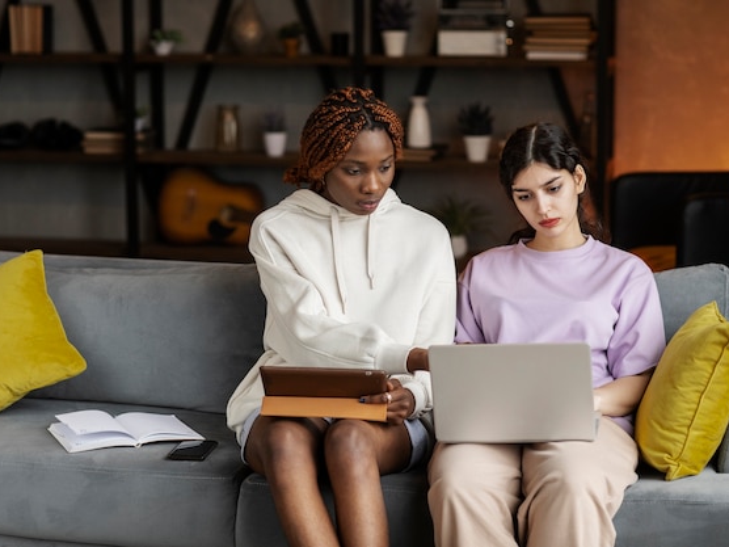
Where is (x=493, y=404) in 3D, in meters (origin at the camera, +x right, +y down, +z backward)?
(0.24, 0.25, -2.50)

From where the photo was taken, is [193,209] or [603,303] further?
[193,209]

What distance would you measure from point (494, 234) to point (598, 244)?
3.17m

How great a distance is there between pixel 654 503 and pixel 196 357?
1243 mm

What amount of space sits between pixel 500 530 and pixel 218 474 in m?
0.66

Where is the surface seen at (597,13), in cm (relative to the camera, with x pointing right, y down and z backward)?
(100, -112, -567)

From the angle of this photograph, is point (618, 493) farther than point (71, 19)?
No

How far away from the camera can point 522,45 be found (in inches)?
232

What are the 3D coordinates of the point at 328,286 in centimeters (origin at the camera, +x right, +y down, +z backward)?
(-8, 3, -290)

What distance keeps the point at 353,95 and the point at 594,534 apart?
43.4 inches

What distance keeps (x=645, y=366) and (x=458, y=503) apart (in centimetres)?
57

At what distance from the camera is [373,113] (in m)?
2.89

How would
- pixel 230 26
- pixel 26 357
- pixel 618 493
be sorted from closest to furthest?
pixel 618 493
pixel 26 357
pixel 230 26

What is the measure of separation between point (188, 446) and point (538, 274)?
2.83 ft

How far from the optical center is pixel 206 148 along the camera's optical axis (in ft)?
20.7

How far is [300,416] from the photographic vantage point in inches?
103

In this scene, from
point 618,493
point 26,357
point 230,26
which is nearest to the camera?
point 618,493

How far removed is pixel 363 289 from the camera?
2.90m

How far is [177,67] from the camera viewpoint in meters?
6.28

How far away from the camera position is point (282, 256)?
115 inches

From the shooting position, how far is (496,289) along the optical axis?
291 cm

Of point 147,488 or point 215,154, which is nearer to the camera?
point 147,488

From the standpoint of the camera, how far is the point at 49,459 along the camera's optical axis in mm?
2891
